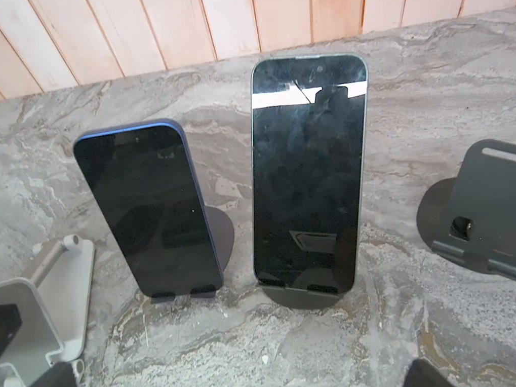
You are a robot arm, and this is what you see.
Relative to the blue-edged phone at pixel 149,209, is steering to the right a move away from or toward it?
Answer: away from
If you're looking at the tall phone at pixel 307,172 in the image and want to look at the blue-edged phone at pixel 149,209 next, which way do you shift your gaze, left or right?
Answer: left
